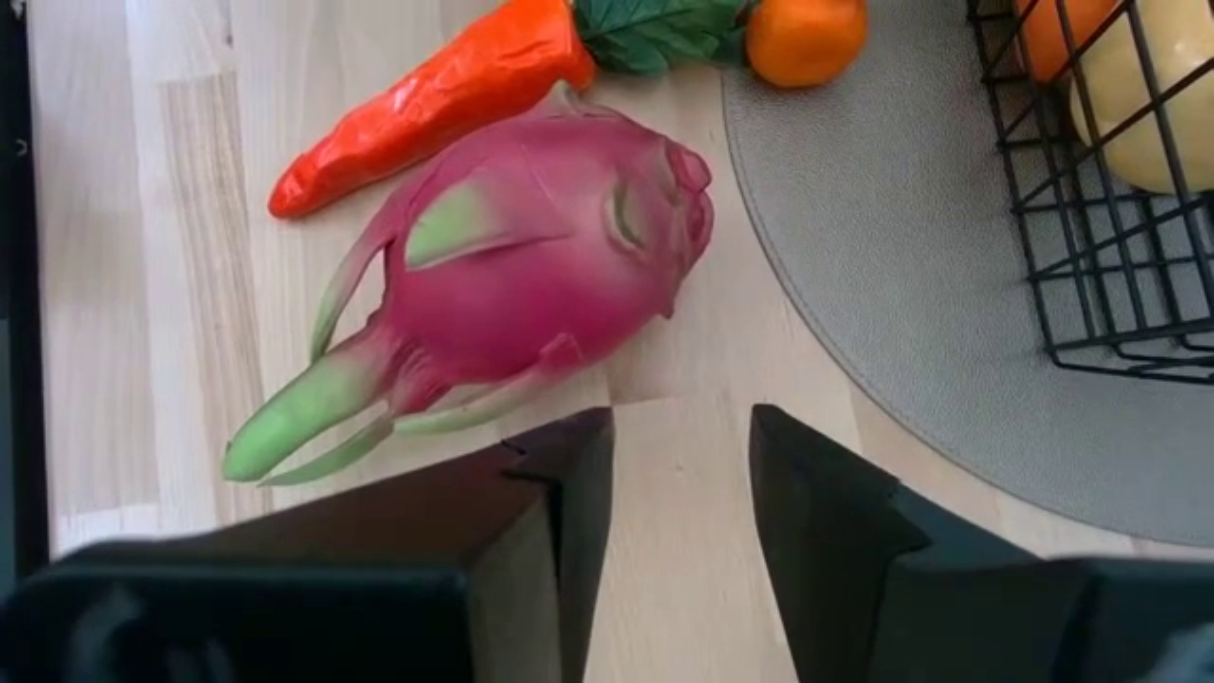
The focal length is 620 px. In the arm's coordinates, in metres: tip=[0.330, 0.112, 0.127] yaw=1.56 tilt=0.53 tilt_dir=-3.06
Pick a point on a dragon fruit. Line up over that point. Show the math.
Dragon fruit: pixel (541, 234)
Where the gripper would land: (655, 449)
Gap right in the picture ~ -0.031 m
Gap up in the picture ~ 0.055 m
Picture right, in the arm's axes = (cos(yaw), sin(yaw)) = (cos(1.56), sin(1.56)) = (0.011, 1.000)
Picture up, in the arm's axes = (-sin(yaw), cos(yaw)) = (-1.000, 0.011)
Move = gap right * picture right + gap up * picture up = -0.031 * (0.011, 1.000) + 0.055 * (-1.000, 0.011) = (-0.055, -0.030) m
New position = tip + move = (0.330, 0.112) + (-0.055, -0.030) = (0.275, 0.082) m
Distance to move = sqrt((-0.055)**2 + (-0.030)**2) = 0.063 m
Lined up already (within 0.02 m)? 0.063 >= 0.02, so no
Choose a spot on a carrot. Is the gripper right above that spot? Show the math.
Carrot: pixel (490, 74)
Where the gripper would land: (655, 449)
Gap right in the picture ~ -0.061 m
Gap up in the picture ~ 0.137 m
Picture right, in the arm's axes = (cos(yaw), sin(yaw)) = (cos(1.56), sin(1.56)) = (0.011, 1.000)
Picture up, in the arm's axes = (-sin(yaw), cos(yaw)) = (-1.000, 0.011)
Move = gap right * picture right + gap up * picture up = -0.061 * (0.011, 1.000) + 0.137 * (-1.000, 0.011) = (-0.138, -0.059) m
New position = tip + move = (0.330, 0.112) + (-0.138, -0.059) = (0.192, 0.053) m
Distance to move = sqrt((-0.138)**2 + (-0.059)**2) = 0.150 m
Lined up (within 0.02 m)? 0.150 >= 0.02, so no
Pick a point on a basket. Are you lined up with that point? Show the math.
Basket: pixel (1110, 300)
Where the gripper would land: (655, 449)
Gap right in the picture ~ 0.181 m
Gap up in the picture ~ 0.059 m
Picture right, in the arm's axes = (cos(yaw), sin(yaw)) = (cos(1.56), sin(1.56)) = (0.011, 1.000)
Picture up, in the arm's axes = (-sin(yaw), cos(yaw)) = (-1.000, 0.011)
Move = gap right * picture right + gap up * picture up = 0.181 * (0.011, 1.000) + 0.059 * (-1.000, 0.011) = (-0.057, 0.182) m
New position = tip + move = (0.330, 0.112) + (-0.057, 0.182) = (0.273, 0.294) m
Distance to move = sqrt((-0.057)**2 + 0.182**2) = 0.191 m
Lined up (within 0.02 m)? 0.191 >= 0.02, so no
